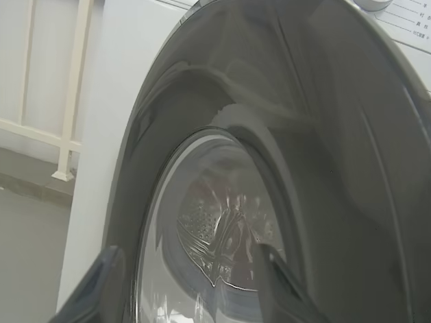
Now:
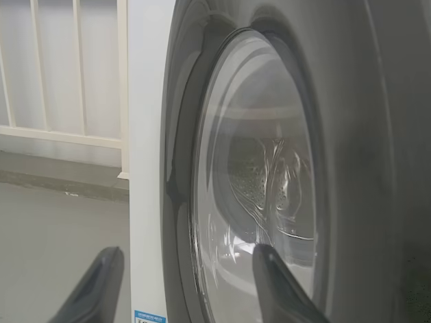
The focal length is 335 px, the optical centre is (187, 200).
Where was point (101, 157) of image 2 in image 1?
[36, 150]
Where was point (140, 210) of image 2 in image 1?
[77, 243]
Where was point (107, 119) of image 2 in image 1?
[49, 113]
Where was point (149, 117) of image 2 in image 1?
[104, 154]
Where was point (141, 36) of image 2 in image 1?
[109, 70]
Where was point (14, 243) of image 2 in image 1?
out of view
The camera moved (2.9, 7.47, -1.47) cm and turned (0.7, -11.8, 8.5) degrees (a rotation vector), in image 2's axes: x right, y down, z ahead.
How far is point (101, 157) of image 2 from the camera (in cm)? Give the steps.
Match in image 1: (36, 150)
Lens distortion: small
With the camera's turn undone = (36, 150) rotated by (-0.7, 11.8, -8.5) degrees = (108, 174)
Disparity in y = 174 - 157 = 17 px
Pixels from centre = 174 - 200 = -26 px
Depth = (focal length × move down - pixels from centre × move ahead) / disparity = (335 × 7.47 - (-26) × (-1.47)) / 17 = (2502.45 - 38.22) / 17 = 2464.23 / 17 = 145.0 cm
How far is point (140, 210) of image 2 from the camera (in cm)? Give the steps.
Match in image 1: (77, 243)
Lens distortion: small
With the camera's turn undone = (77, 243) rotated by (-0.7, 11.8, -8.5) degrees = (157, 255)
Disparity in y = 255 - 210 = 45 px
Pixels from centre = 255 - 200 = 55 px
Depth = (focal length × move down - pixels from centre × move ahead) / disparity = (335 × 7.47 - 55 × (-1.47)) / 45 = (2502.45 - (-80.85)) / 45 = 2583.3 / 45 = 57.4 cm
